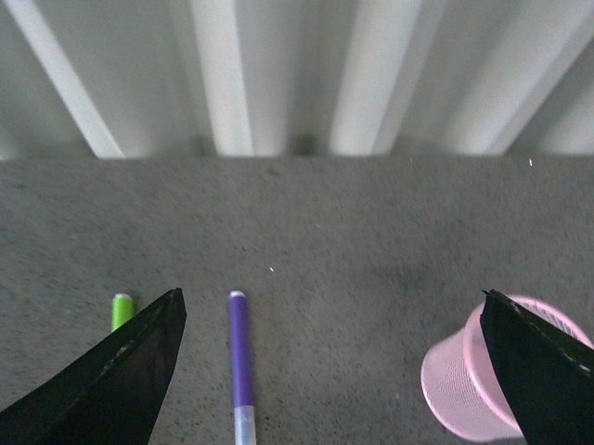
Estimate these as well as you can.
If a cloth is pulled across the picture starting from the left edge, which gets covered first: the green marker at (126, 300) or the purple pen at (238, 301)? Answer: The green marker
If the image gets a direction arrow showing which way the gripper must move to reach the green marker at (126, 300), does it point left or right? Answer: Left
